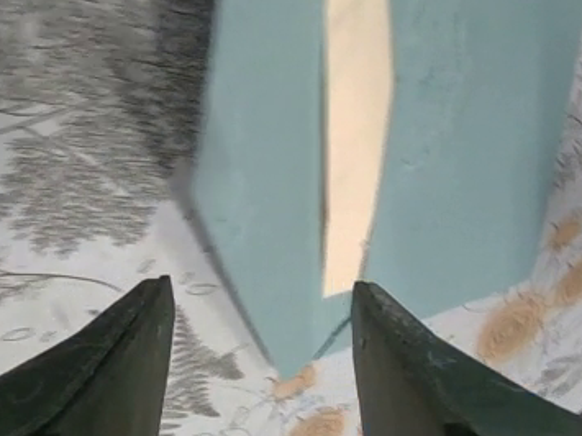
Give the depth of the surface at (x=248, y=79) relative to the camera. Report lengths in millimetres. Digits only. 202
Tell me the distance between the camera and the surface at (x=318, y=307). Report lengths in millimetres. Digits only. 264
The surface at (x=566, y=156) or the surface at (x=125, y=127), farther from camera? surface at (x=566, y=156)
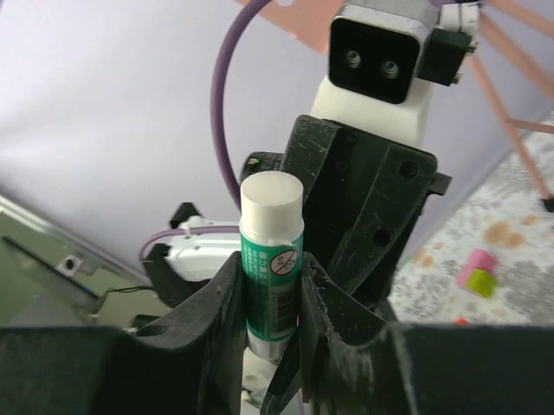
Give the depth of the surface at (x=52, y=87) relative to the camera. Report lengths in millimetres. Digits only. 727
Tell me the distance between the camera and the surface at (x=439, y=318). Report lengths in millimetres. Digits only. 604
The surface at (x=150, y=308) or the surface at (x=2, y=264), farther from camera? surface at (x=2, y=264)
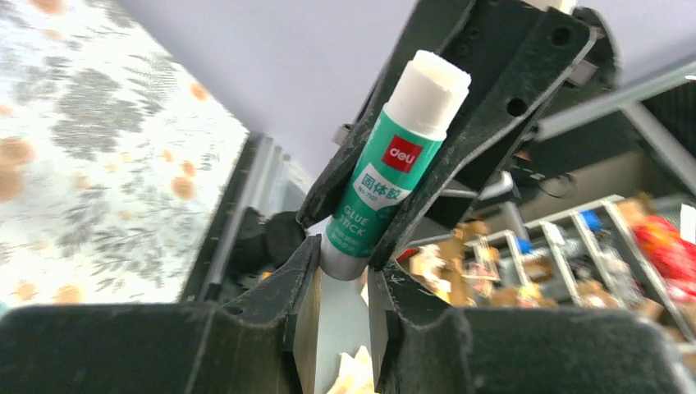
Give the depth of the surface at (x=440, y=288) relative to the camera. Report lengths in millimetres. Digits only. 3143
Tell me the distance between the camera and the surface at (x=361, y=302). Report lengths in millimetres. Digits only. 877
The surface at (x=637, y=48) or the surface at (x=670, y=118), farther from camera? surface at (x=670, y=118)
